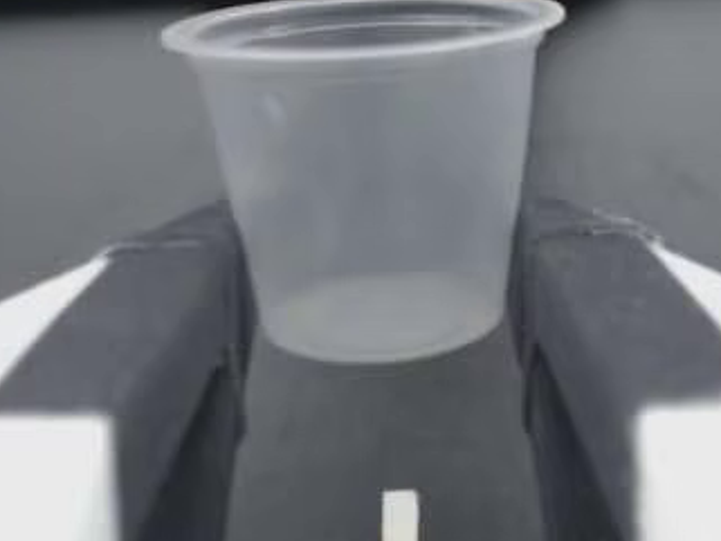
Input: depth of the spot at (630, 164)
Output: Depth: 47.4 centimetres.
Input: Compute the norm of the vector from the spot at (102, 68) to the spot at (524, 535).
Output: approx 30.5 centimetres
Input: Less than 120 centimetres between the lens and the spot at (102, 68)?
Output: yes
